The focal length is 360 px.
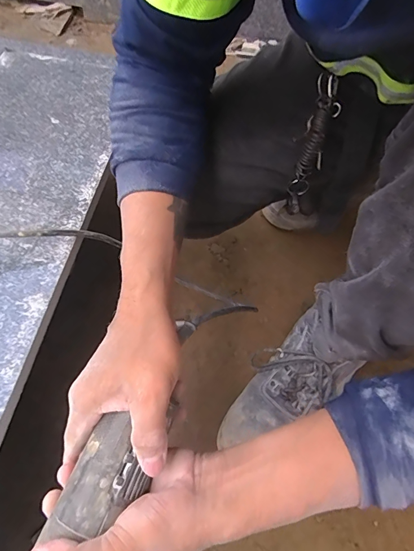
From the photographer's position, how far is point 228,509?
0.789ft

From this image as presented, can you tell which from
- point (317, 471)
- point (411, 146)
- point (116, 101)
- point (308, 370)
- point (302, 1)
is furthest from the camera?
point (308, 370)

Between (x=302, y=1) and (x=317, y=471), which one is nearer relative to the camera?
(x=302, y=1)

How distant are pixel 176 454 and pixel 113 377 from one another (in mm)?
81

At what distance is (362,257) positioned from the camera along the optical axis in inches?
10.44

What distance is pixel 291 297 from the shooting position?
2.031 ft

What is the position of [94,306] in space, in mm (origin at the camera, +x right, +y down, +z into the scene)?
(-184, 51, 588)

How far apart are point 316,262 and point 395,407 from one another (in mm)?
423

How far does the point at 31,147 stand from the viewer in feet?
1.46

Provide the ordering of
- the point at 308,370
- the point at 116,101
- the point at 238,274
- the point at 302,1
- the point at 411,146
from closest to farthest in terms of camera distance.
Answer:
1. the point at 302,1
2. the point at 411,146
3. the point at 116,101
4. the point at 308,370
5. the point at 238,274

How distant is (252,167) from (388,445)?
11.34 inches

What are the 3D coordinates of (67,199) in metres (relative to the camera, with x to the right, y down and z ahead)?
(-0.159, -0.087, 0.410)

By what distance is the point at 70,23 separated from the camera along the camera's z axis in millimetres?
1039

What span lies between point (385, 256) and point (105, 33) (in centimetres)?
115.7

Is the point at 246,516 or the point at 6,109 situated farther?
the point at 6,109

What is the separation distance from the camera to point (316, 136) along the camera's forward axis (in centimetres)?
39.8

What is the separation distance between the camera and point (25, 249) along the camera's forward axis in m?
0.37

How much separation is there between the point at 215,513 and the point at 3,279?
0.28 m

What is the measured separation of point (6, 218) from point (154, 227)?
20.2cm

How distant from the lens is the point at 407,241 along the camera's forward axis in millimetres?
202

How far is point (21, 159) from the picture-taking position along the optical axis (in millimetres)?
434

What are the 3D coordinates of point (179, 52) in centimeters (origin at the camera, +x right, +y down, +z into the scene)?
(-2.2, -18.0, 28.8)

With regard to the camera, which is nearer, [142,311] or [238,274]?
[142,311]
